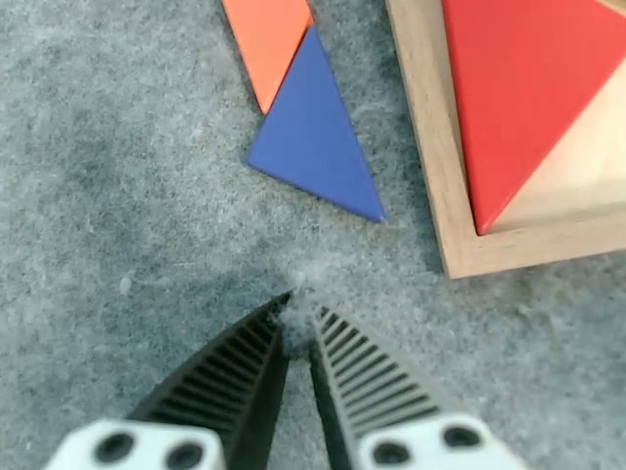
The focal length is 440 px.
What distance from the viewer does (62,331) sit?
6.22 inches

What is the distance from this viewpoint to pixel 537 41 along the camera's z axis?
0.416 feet

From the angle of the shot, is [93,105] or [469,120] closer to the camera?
[469,120]

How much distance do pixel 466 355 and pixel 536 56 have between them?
0.09 m

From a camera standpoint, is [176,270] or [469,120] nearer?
[469,120]

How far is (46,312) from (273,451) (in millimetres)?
95

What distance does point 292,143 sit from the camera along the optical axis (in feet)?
0.44

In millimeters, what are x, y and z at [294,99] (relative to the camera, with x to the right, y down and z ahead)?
(-5, -43, 136)

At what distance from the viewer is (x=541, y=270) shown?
12.8 centimetres

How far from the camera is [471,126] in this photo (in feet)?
0.42

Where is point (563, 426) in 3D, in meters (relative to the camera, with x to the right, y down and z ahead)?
(0.070, 0.052, 0.122)

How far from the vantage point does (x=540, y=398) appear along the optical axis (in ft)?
0.41

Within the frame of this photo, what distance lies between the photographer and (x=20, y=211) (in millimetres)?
168

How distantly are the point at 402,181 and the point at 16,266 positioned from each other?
0.473 feet

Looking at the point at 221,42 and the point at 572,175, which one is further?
the point at 221,42

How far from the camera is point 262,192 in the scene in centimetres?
14.8

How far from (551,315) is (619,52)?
0.08 meters

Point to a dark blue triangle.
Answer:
(318,136)

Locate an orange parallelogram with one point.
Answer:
(266, 40)
